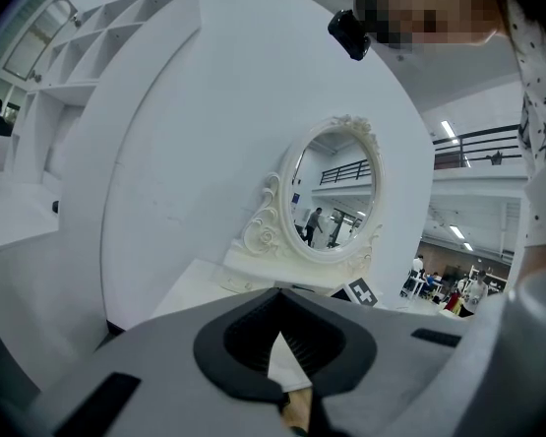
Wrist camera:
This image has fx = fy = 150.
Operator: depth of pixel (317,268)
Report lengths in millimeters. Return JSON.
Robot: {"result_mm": 617}
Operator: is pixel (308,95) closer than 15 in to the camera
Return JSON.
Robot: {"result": false}
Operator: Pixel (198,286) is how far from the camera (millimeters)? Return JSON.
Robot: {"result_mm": 408}
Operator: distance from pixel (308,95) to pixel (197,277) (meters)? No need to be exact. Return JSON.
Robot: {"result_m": 0.87}
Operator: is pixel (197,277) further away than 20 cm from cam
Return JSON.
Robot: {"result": true}
